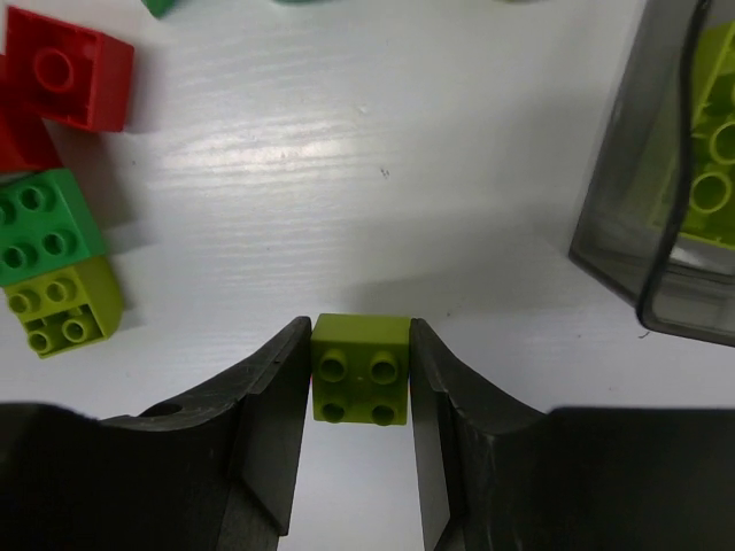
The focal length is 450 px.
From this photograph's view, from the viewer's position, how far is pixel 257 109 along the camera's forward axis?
0.550ft

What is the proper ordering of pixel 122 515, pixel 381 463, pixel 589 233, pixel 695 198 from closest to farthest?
1. pixel 122 515
2. pixel 695 198
3. pixel 589 233
4. pixel 381 463

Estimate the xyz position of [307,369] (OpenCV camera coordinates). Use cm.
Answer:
(-2.1, 2.9, 13.4)

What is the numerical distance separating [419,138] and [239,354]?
11.6 centimetres

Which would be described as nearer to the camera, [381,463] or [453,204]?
[453,204]

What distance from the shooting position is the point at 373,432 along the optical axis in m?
0.199

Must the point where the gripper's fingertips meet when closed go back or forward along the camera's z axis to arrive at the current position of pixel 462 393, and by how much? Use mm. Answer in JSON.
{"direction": "back", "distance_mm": 64}

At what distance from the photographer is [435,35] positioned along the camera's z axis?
15.9 centimetres

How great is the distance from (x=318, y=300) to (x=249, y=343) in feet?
0.119

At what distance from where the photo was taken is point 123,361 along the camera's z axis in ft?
0.643

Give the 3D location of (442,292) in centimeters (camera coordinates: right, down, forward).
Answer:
(2.6, 0.8, 18.2)

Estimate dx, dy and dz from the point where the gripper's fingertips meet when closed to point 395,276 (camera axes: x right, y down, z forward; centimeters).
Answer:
(1.3, -1.8, 3.2)

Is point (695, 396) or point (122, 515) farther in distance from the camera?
point (695, 396)

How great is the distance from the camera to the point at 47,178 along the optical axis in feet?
0.487

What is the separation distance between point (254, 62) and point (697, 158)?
0.508 ft

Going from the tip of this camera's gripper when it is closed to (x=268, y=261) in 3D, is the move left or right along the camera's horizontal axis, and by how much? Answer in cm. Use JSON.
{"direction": "left", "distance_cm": 3.8}

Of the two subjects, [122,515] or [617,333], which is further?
[617,333]

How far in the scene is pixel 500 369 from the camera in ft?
0.620

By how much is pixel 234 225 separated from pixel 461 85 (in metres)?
0.101

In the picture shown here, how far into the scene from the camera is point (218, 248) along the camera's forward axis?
18.1cm

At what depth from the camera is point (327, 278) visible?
0.599 feet

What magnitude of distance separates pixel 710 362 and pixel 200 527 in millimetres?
202

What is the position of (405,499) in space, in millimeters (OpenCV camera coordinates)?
(13, 105, 207)

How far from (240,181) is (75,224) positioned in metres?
0.058

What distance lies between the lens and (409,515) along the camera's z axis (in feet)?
0.686

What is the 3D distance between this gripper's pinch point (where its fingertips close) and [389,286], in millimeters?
37

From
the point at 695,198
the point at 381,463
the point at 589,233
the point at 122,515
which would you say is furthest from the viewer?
the point at 381,463
